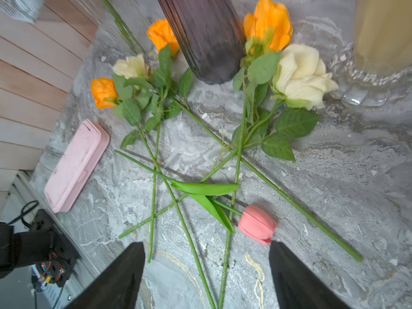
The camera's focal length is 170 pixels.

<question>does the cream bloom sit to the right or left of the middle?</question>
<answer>Right</answer>
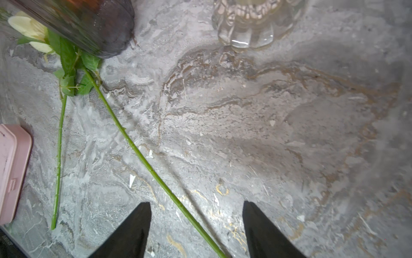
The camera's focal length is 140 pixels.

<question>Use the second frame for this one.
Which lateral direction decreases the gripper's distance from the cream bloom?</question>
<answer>Left</answer>
